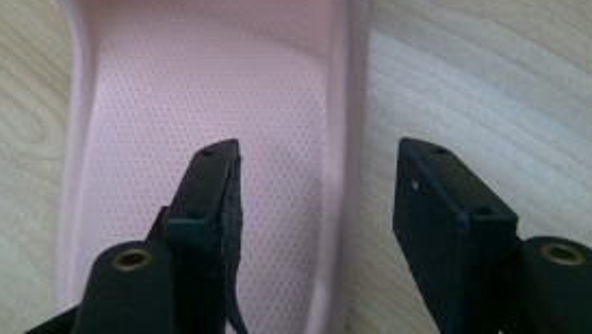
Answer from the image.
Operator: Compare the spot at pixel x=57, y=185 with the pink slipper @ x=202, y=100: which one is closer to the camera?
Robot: The pink slipper @ x=202, y=100.
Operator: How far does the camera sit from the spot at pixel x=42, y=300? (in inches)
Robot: 6.1 in.
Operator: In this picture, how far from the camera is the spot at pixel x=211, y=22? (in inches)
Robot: 5.8 in.
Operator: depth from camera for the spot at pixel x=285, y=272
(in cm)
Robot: 12.7 cm.
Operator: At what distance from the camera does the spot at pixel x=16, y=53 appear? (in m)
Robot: 0.172 m.
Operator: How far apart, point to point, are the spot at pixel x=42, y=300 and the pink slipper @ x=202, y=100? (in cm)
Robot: 8.7 cm.
